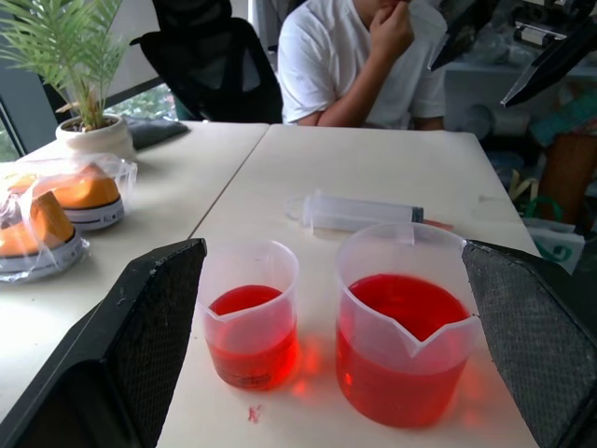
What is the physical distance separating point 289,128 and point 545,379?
73.5 centimetres

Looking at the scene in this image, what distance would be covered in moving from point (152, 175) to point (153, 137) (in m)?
0.14

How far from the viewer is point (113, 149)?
0.53m

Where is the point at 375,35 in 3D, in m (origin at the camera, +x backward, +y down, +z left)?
(-0.779, -0.413, -0.166)

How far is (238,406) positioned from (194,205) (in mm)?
289

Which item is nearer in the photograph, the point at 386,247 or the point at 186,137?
the point at 386,247

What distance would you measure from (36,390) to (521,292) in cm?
8.8

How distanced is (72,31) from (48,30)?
25mm

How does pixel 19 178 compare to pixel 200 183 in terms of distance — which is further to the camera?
pixel 200 183

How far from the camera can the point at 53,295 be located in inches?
13.59

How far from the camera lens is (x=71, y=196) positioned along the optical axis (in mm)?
404

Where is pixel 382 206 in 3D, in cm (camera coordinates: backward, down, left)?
(-41.4, -2.4, -9.5)

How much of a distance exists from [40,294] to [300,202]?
11.74 inches

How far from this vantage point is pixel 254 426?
0.793 feet

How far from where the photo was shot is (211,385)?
0.27 meters

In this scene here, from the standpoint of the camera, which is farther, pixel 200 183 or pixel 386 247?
pixel 200 183

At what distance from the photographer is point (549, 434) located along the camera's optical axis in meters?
0.07

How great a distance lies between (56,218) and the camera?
361mm

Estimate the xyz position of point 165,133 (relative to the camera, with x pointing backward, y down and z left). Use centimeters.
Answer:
(-68.1, -17.5, 24.6)

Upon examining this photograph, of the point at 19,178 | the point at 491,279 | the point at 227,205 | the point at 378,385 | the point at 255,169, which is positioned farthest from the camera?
the point at 255,169

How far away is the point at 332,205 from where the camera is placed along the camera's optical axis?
1.390 ft

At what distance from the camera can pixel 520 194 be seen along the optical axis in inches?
53.97

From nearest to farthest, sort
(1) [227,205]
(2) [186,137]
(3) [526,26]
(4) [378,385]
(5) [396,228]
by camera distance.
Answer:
(4) [378,385] < (5) [396,228] < (3) [526,26] < (1) [227,205] < (2) [186,137]
